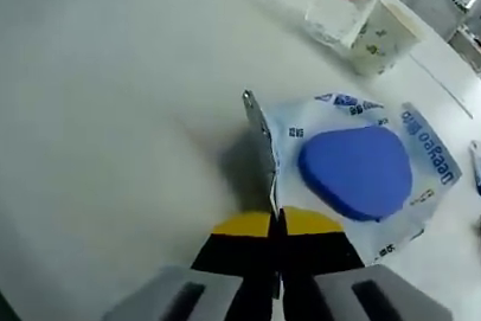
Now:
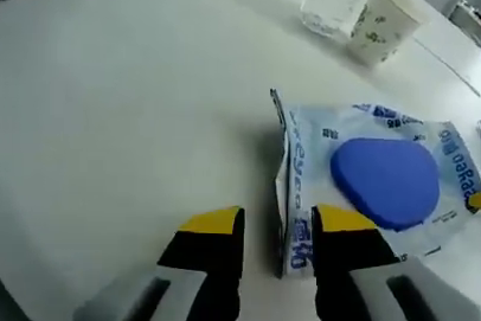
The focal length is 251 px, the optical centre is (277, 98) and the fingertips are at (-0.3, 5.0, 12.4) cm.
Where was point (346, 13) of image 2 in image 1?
[349, 25]
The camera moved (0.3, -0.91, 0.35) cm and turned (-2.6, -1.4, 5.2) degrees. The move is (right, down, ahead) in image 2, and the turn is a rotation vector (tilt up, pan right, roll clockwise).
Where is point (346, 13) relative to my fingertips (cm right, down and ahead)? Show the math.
Same point in image 1: (349, 25)
Lens distortion: small
Without the rotation = (349, 25) rotated by (2.6, 1.4, -5.2) degrees = (349, 5)
Shift in y = 5 - 13 = -8 px, too small to triangulate
Depth by eye ≈ 25.7 cm
Right of the camera ≈ 7.5 cm
Down from the camera ≈ -9.3 cm
Offset = (right, down, depth) - fingertips = (7.5, -9.3, 25.7) - (-0.3, 5.0, 12.4) = (7.8, -14.3, 13.3) cm
Is that point where the fingertips would close? no
